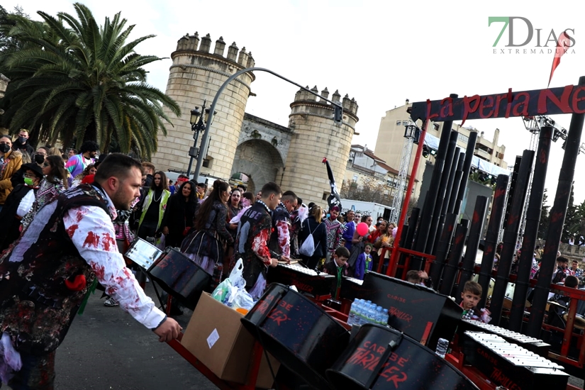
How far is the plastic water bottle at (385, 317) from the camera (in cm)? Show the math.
Endpoints: (386, 308), (383, 325)
True span ≈ 11.8 cm
Span in the image = sqrt((386 - 383)^2 + (325 - 308)^2) = 17 px
Focal length ≈ 480 px
Depth = focal length * true span / span in the image = 480 * 11.8 / 17 = 333.2 cm
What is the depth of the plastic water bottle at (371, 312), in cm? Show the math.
Endpoints: (373, 303), (370, 323)
True span ≈ 14.0 cm
Span in the image = sqrt((373 - 370)^2 + (323 - 303)^2) = 20 px
Depth = focal length * true span / span in the image = 480 * 14.0 / 20 = 336.0 cm
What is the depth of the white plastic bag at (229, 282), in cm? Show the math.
Endpoints: (242, 260), (212, 297)
True span ≈ 35.5 cm
Span in the image = sqrt((242 - 212)^2 + (297 - 260)^2) = 48 px
Depth = focal length * true span / span in the image = 480 * 35.5 / 48 = 355.0 cm
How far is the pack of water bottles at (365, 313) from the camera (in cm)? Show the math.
Endpoints: (348, 315), (388, 315)
True span ≈ 28.6 cm
Span in the image = 388 - 348 = 40 px
Depth = focal length * true span / span in the image = 480 * 28.6 / 40 = 343.2 cm
